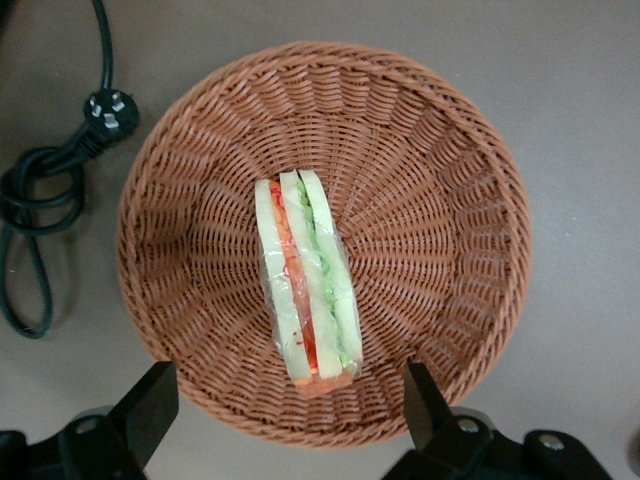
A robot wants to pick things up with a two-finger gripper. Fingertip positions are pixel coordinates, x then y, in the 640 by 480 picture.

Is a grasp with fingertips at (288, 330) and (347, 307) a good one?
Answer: No

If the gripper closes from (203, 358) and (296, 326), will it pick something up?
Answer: No

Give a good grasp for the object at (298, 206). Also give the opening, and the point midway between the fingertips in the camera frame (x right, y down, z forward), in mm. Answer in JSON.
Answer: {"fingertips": [[251, 327], [381, 287]], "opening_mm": 83, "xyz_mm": [-4, 38, 234]}

